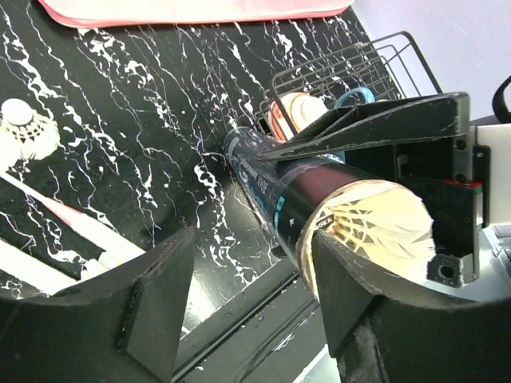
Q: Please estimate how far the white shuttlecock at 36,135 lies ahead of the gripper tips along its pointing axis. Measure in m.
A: About 0.211 m.
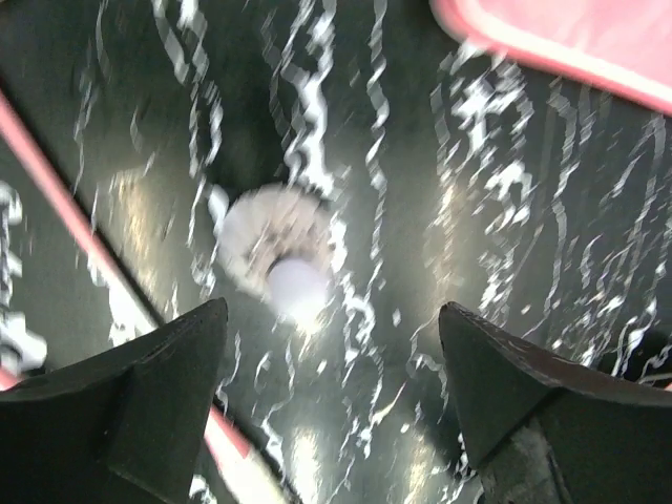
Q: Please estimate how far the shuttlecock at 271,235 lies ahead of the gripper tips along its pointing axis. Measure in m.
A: About 0.079 m.
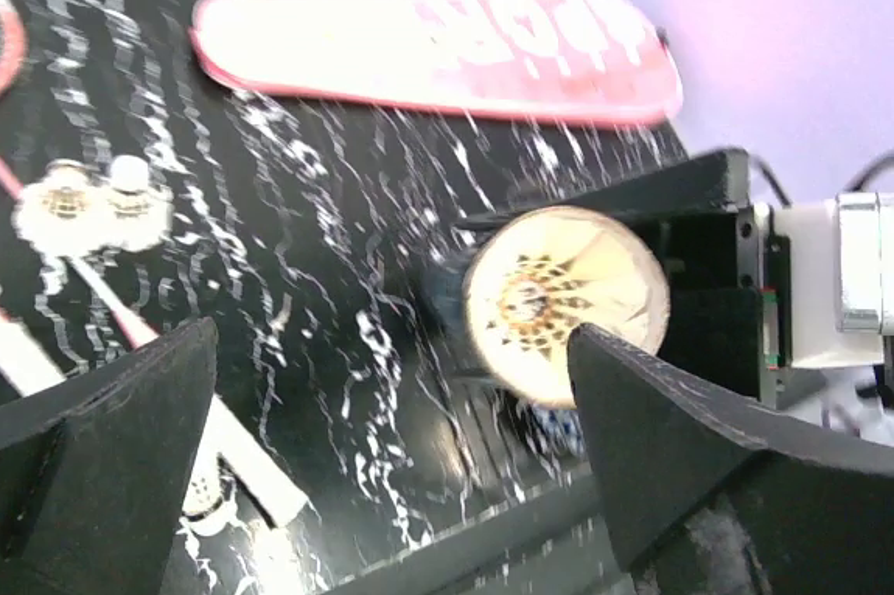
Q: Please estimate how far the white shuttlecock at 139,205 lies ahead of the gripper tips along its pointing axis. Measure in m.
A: About 0.259 m.
